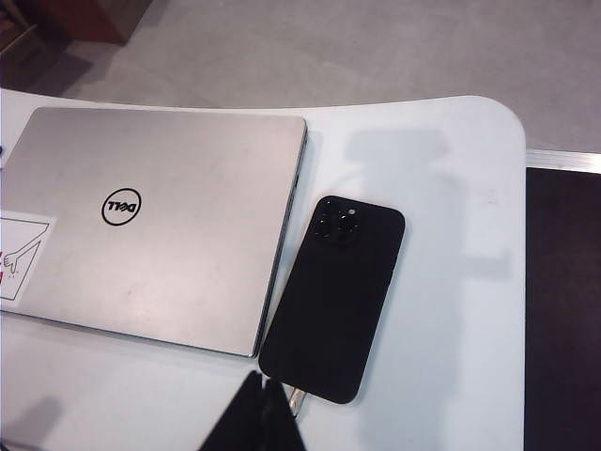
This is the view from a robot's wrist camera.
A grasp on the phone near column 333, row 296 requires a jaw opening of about eight centimetres.
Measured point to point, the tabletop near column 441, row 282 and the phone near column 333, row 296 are nine centimetres apart.
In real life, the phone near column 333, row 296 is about sixteen centimetres long.
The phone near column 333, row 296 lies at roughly thirty-four centimetres from the camera.
